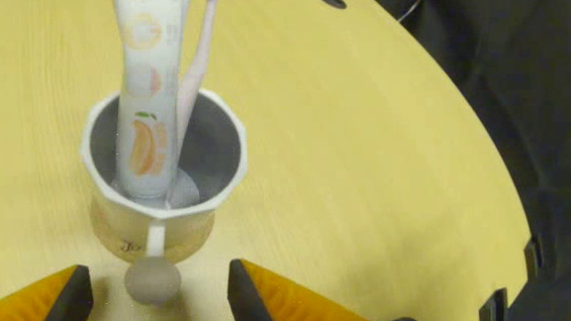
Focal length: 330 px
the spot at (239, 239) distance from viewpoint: 9.4 in
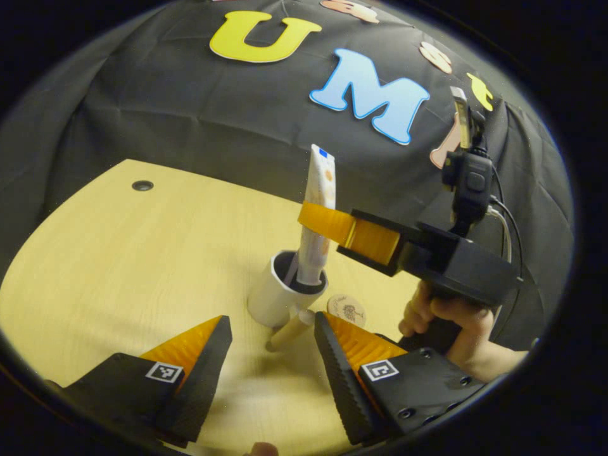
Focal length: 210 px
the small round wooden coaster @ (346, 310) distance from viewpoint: 14.4 in
